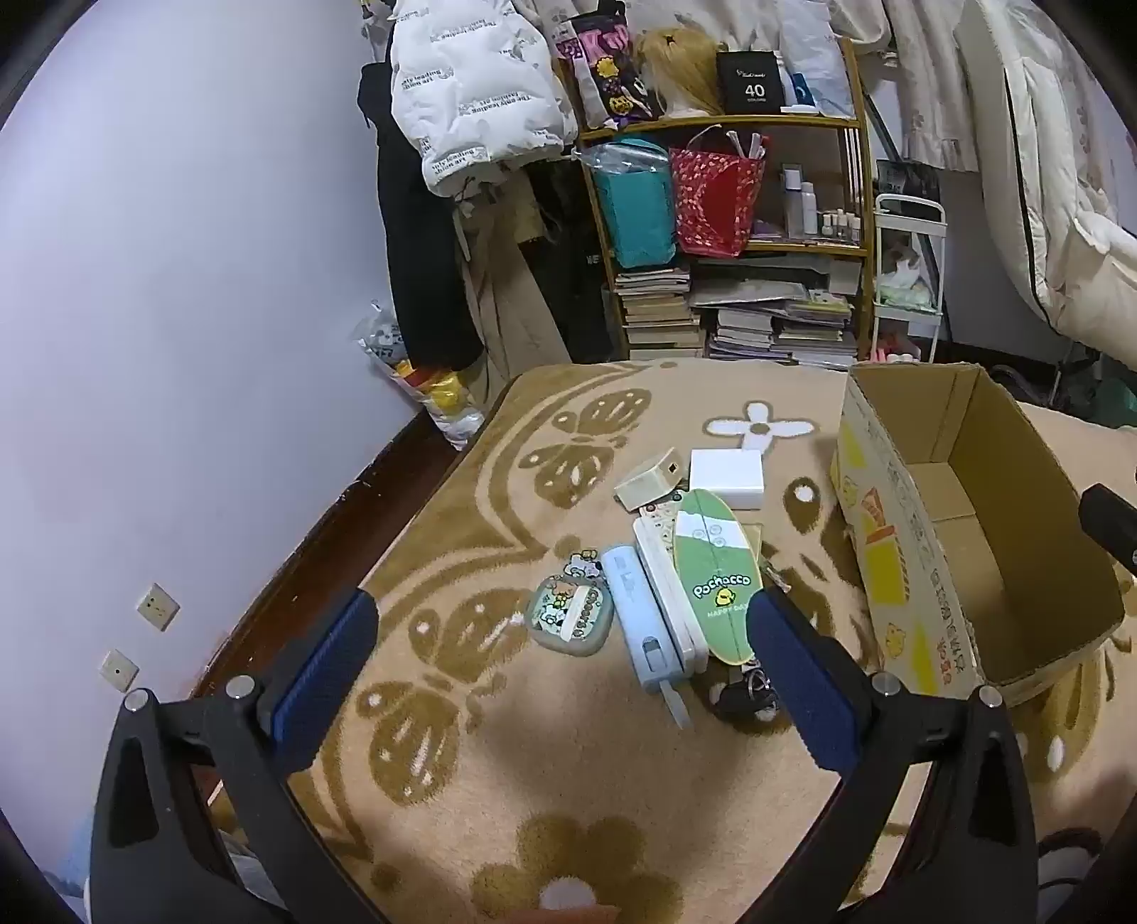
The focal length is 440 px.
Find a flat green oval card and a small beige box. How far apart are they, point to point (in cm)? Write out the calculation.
Flat green oval card: pixel (716, 568), depth ≈ 28.0 cm
Small beige box: pixel (651, 484), depth ≈ 33.9 cm
Gap in the image plane ≈ 6.6 cm
Depth gap = 33.9 - 28.0 = 5.9 cm
Distance = √(gap in the image plane² + depth gap²) = √(6.6² + 5.9²) = 8.9 cm
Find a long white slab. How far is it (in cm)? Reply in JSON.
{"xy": [668, 590], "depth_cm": 25.9}
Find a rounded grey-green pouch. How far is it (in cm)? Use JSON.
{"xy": [570, 618], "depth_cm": 28.5}
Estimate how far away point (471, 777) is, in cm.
22.7
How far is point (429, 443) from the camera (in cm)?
135.8
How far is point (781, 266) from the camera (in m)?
0.933
